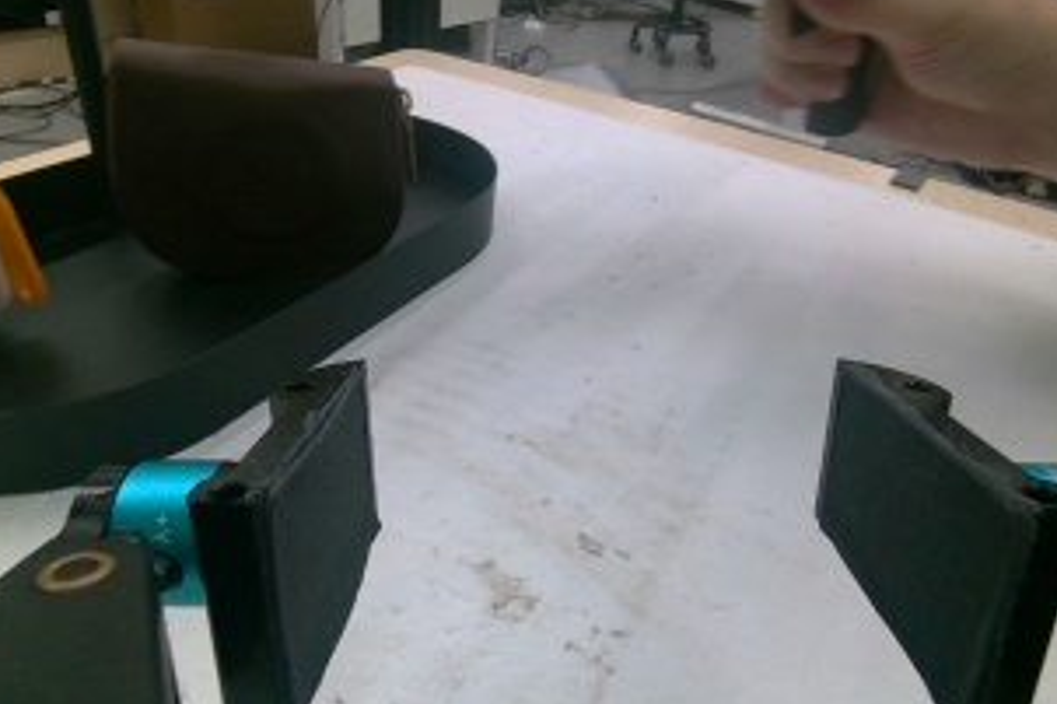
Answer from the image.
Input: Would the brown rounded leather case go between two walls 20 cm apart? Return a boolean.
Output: True
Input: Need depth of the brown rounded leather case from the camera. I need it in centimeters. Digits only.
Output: 28.0
